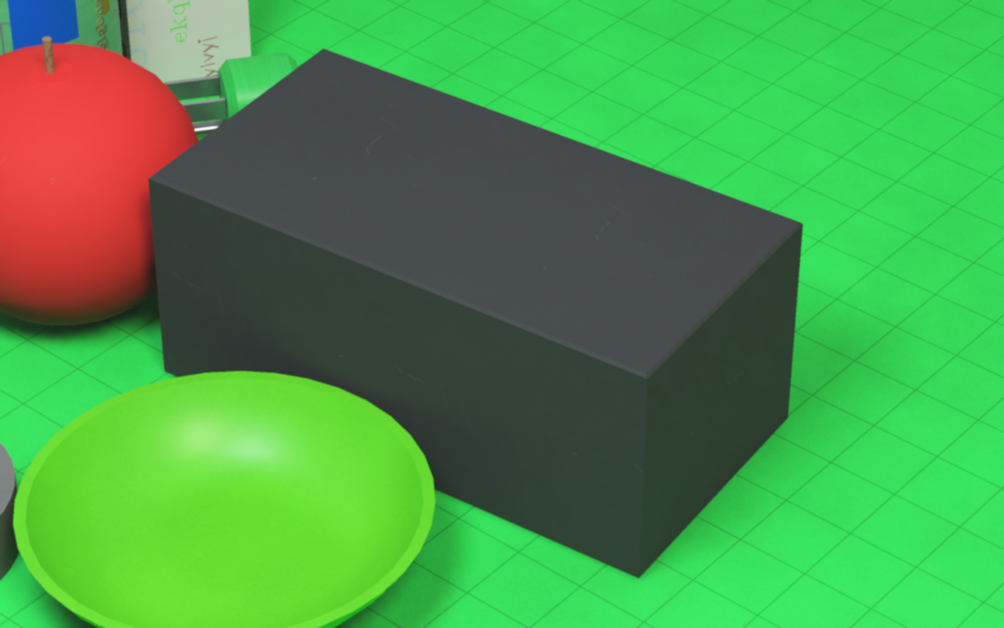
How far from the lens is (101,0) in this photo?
863 millimetres

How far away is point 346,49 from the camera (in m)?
0.94

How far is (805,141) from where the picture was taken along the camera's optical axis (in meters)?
0.90

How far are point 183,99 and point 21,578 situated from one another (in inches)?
7.79

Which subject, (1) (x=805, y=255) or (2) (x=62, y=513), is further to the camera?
(1) (x=805, y=255)

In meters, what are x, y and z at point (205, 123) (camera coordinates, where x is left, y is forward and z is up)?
(0.089, 0.885, 0.057)

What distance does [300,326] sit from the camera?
763mm

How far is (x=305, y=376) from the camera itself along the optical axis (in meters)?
0.77

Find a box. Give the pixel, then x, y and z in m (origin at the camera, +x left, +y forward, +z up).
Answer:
[486,298], at (0.004, 0.724, 0.004)

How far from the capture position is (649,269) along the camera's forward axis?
734mm

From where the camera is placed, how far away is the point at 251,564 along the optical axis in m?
0.74

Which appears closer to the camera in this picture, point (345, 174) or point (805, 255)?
point (345, 174)

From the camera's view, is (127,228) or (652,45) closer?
(127,228)

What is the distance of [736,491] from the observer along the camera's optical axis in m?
0.77

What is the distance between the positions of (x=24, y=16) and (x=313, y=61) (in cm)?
9.4

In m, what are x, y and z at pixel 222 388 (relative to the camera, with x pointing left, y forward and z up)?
(0.073, 0.767, -0.020)

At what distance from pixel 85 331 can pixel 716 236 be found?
188 mm

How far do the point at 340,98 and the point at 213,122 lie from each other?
0.10 metres
